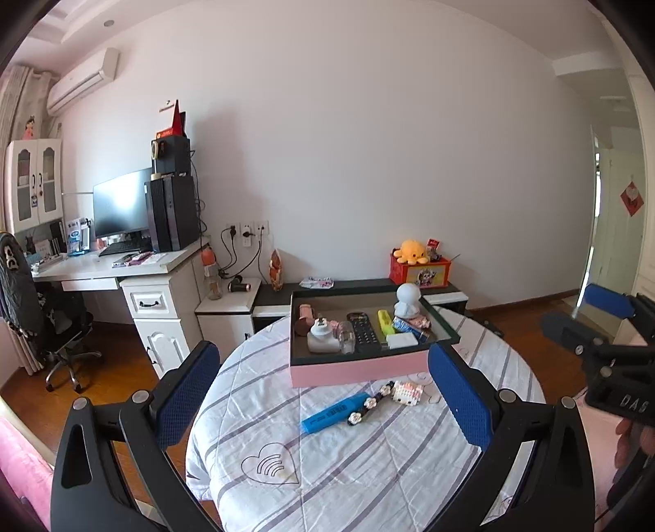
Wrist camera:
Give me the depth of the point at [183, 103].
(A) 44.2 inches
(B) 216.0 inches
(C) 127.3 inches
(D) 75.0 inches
A
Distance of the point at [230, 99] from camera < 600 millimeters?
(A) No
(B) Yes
A
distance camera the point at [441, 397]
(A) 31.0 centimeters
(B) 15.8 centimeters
A
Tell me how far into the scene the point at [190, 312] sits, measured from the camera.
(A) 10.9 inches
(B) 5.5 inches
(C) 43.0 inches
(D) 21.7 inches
C
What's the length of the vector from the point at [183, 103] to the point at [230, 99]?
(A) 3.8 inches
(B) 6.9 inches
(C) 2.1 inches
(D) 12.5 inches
D
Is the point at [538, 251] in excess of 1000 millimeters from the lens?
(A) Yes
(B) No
A
